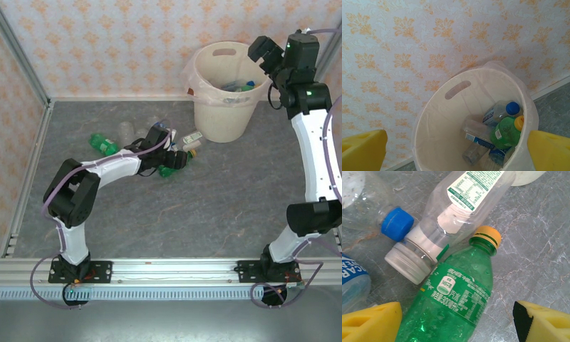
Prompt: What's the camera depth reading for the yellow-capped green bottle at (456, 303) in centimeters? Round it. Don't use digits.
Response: ten centimetres

